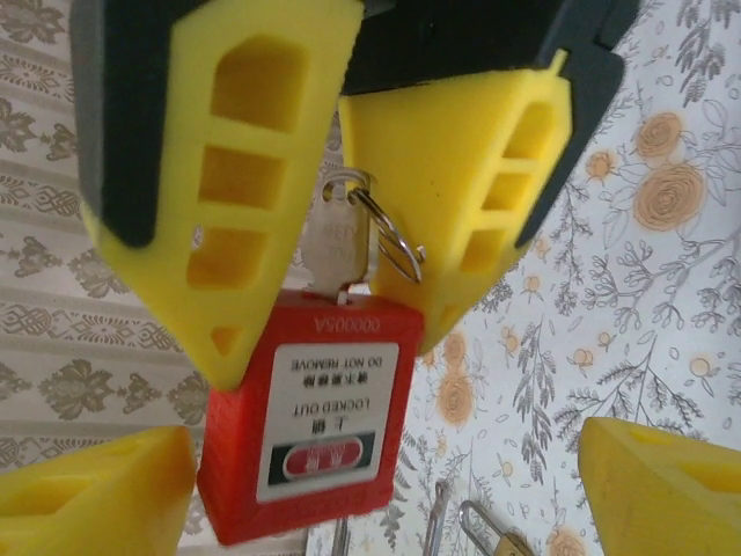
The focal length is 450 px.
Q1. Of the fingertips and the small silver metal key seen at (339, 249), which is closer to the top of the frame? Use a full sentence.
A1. The small silver metal key seen at (339, 249) is closer to the top edge than the fingertips.

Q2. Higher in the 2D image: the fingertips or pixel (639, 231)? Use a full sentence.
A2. In the 2D image, pixel (639, 231) appears higher than the fingertips.

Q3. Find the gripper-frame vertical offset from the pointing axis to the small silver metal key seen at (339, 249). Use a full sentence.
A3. In the end effector's frame, the vertical correction needed to align with the small silver metal key seen at (339, 249) is 3.8 cm up.

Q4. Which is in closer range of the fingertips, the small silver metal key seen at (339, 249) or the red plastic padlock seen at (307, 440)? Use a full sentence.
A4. Checking the small silver metal key seen at (339, 249) against the red plastic padlock seen at (307, 440), the one nearer my gripper is the red plastic padlock.

